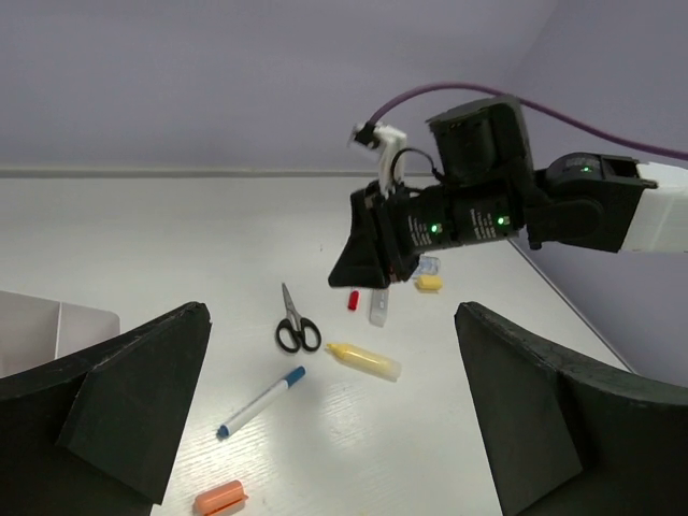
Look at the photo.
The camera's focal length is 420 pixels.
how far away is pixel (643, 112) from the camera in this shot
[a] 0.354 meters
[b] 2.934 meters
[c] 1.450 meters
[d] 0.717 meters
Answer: d
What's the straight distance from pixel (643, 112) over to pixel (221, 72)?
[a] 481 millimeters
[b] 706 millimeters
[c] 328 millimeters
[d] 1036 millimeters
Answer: b
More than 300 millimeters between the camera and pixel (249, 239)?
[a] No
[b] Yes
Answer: b
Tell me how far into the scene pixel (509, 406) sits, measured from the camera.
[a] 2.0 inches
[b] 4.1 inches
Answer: b
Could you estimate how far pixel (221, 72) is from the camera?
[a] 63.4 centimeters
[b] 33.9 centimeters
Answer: a
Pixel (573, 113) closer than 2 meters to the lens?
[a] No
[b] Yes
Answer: b
